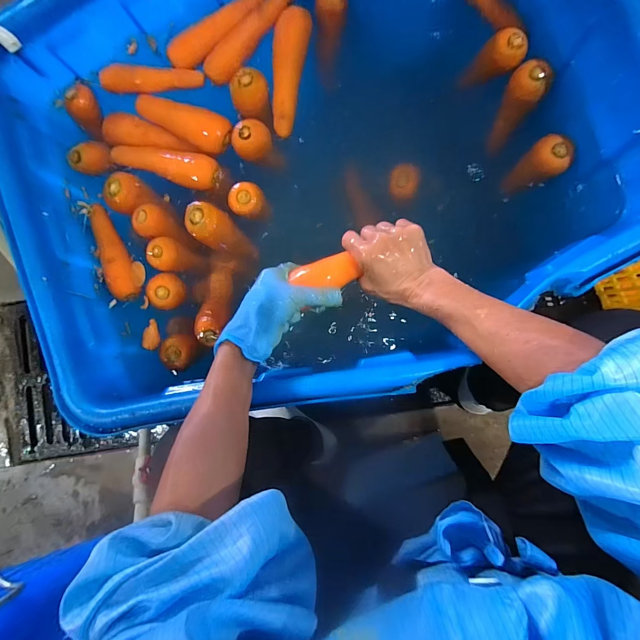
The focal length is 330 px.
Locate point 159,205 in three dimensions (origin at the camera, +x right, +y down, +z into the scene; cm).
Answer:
(-22.4, -15.9, 45.9)

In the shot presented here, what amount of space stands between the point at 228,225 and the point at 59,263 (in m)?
0.21

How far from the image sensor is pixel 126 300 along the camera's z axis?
1.489ft

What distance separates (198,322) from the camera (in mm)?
445

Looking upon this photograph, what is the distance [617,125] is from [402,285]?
28.9cm

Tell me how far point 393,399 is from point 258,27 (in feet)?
2.21

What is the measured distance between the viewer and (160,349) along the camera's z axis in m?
0.44

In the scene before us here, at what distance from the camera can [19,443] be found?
846 mm

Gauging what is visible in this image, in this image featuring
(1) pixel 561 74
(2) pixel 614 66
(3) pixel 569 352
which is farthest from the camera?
(1) pixel 561 74

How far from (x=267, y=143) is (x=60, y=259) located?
0.30m

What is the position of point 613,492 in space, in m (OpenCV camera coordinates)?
(0.175, 0.103, 0.197)

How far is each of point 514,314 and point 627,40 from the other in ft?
0.99

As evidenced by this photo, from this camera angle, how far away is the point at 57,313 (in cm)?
38.4

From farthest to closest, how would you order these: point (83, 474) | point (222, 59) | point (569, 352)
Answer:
point (83, 474), point (222, 59), point (569, 352)

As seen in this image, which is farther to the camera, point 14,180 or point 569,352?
point 14,180

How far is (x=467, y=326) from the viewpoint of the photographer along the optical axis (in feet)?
1.01

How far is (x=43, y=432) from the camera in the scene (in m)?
0.84

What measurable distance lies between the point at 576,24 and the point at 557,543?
544mm

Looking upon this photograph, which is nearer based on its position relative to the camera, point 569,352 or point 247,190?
point 569,352

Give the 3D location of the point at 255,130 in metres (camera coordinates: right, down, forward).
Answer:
(-0.085, -0.250, 0.436)

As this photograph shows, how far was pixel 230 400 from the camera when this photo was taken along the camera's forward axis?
0.994 ft

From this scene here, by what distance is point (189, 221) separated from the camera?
1.445 ft

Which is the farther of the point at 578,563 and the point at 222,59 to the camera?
the point at 222,59
